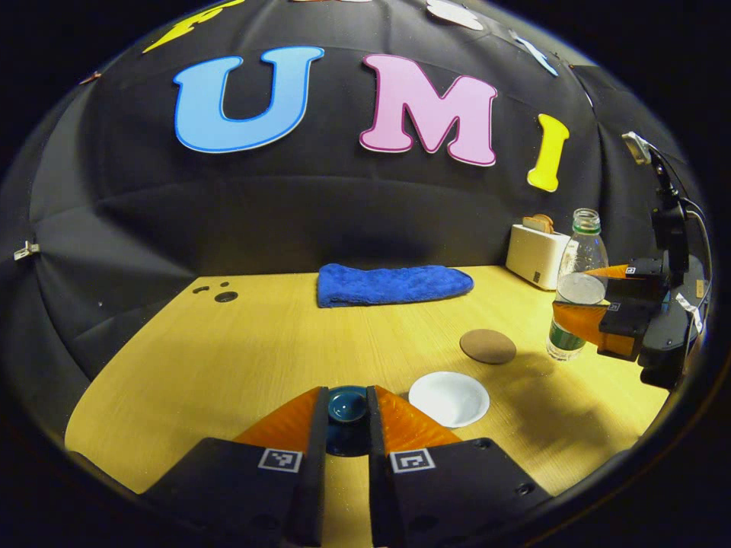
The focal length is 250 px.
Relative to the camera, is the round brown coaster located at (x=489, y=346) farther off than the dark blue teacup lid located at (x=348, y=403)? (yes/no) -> Yes
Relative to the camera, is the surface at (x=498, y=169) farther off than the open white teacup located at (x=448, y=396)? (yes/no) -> Yes
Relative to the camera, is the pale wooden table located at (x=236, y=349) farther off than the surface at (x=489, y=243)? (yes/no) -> No
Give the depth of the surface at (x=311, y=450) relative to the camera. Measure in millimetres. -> 67mm
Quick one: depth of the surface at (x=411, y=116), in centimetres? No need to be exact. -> 45cm
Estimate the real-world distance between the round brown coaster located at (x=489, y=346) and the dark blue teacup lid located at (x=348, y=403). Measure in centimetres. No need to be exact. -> 31cm
